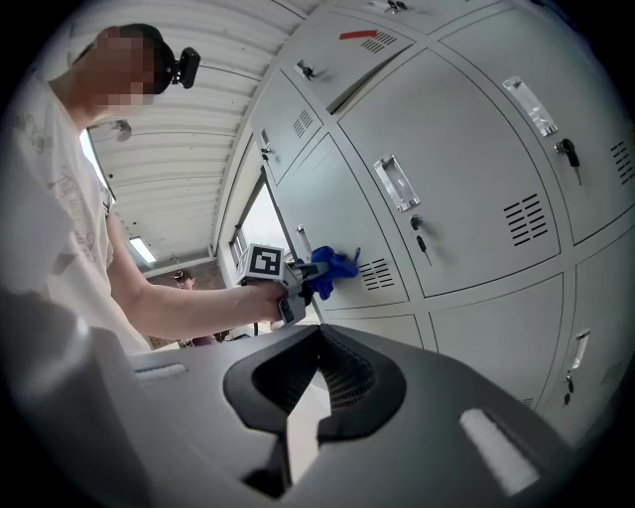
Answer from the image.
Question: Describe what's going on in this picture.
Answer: A person in a white shirt with a blurred face and a device on their head holds a gripper with a square black-and-white marker near something blue, in front of a wall of grey metal lockers.

Question: How far away from the viewer does the point at (290,129) sit, in cm? A rough figure will do. Format: JSON
Answer: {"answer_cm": 38}

Question: How far apart are the cloth at (333,263) and the point at (395,210) in real space, point to point, in cm? A rough figure will do. Format: JSON
Answer: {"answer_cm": 17}

Question: nearer the camera? the cloth at (333,263) or the point at (395,210)
Format: JSON
Answer: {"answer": "point at (395,210)"}

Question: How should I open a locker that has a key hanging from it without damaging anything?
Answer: Turn the key gently to unlock it, then pull the door open by its handle without forcing it.

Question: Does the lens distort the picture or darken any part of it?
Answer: Yes, it is a wide fisheye view that bends straight lines and leaves the corners dark.

